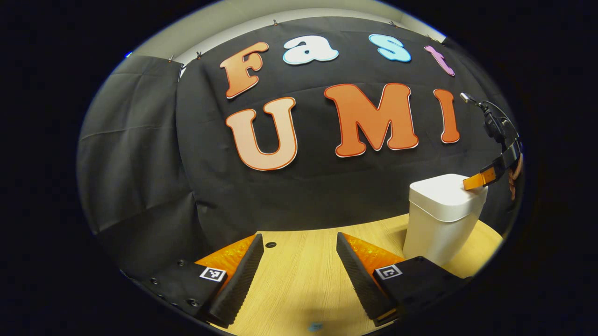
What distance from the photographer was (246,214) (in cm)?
70.4

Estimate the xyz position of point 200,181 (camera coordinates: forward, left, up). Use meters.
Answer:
(0.662, 0.514, -0.061)

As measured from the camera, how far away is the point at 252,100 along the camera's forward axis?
0.563 m

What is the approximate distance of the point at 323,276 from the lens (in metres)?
0.379

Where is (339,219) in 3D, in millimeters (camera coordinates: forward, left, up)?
(638, -187, -251)

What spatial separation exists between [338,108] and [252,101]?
1.196ft

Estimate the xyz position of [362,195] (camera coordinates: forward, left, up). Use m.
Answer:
(0.587, -0.272, -0.117)

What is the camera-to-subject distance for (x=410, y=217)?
34.5 centimetres

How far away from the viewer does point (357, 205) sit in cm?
60.4

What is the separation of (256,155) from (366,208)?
547 mm

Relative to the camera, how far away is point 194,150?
0.627m

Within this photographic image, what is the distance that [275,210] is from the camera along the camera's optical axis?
0.674 m

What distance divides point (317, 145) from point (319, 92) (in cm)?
24.5

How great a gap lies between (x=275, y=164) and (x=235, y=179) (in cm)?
22.7

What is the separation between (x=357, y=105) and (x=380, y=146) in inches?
7.82

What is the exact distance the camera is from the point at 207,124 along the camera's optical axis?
615 millimetres

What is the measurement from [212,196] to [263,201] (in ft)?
0.949

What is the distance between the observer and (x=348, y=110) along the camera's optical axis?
19.67 inches

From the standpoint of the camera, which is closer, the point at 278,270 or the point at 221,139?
the point at 278,270

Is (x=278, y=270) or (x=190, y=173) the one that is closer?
(x=278, y=270)
